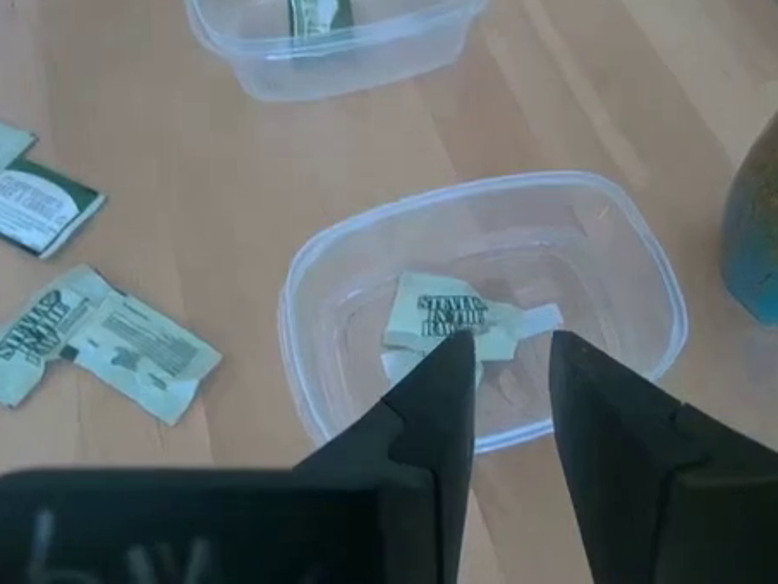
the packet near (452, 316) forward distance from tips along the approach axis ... 4.8 inches.
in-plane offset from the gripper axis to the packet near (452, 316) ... Left 0.5 inches / down 1.8 inches.
